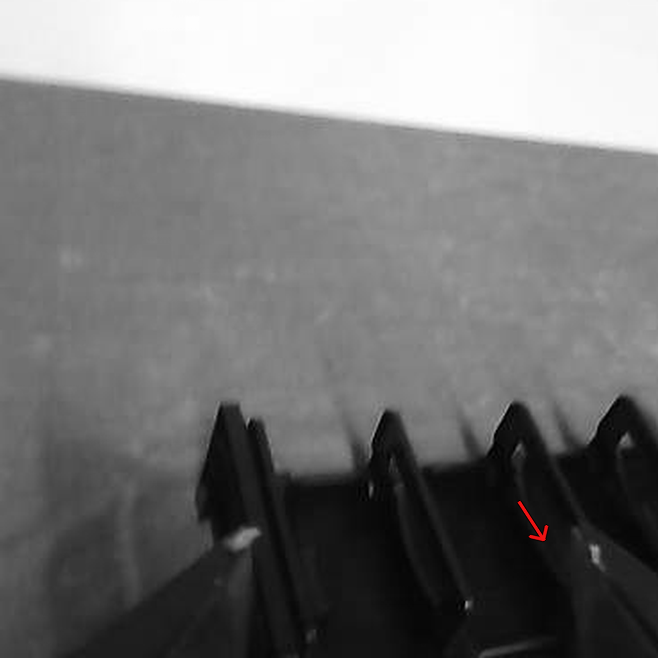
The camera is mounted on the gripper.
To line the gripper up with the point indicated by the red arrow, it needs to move 65 mm right.
